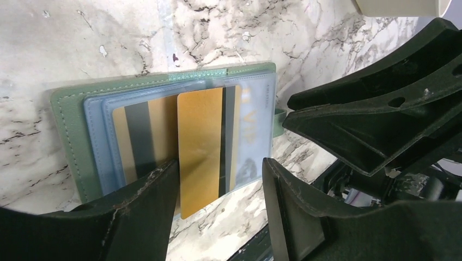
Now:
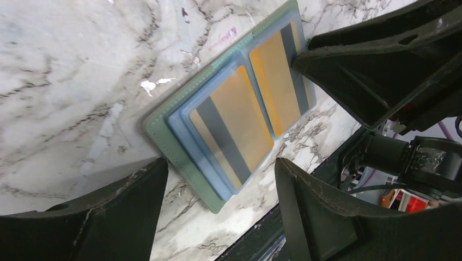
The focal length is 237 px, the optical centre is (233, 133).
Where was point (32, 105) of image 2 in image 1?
[21, 152]
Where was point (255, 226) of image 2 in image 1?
[240, 251]
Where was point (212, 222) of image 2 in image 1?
[197, 249]
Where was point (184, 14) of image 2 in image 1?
[175, 60]
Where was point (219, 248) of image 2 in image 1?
out of view
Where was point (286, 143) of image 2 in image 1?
hidden
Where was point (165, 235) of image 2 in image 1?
out of view
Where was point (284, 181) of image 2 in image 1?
on the gripper
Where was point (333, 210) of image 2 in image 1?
on the gripper
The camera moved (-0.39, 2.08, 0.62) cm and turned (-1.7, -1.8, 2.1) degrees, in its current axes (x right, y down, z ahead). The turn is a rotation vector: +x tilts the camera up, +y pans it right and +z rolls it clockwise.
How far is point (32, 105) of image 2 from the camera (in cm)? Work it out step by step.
Match in image 1: (21, 152)
Lens distortion: small
With the camera's turn undone = (21, 152) rotated by (1.7, 1.8, -2.1) degrees = (35, 152)
Parallax in y = 152 - 105 = 47 px
Pixels from centre = 152 - 133 = 19 px
Depth = (focal length × move down - pixels from centre × move ahead) / parallax = (237 × 2.08 - 19 × 0.62) / 47 = (492.96 - 11.78) / 47 = 481.18 / 47 = 10.2 cm
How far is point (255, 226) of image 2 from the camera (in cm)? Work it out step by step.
Match in image 1: (240, 251)
Lens distortion: small
With the camera's turn undone = (240, 251) rotated by (1.7, 1.8, -2.1) degrees = (251, 242)
Parallax in y = 242 - 226 = 16 px
Pixels from centre = 242 - 133 = 109 px
Depth = (focal length × move down - pixels from centre × move ahead) / parallax = (237 × 2.08 - 109 × 0.62) / 16 = (492.96 - 67.58) / 16 = 425.38 / 16 = 26.6 cm
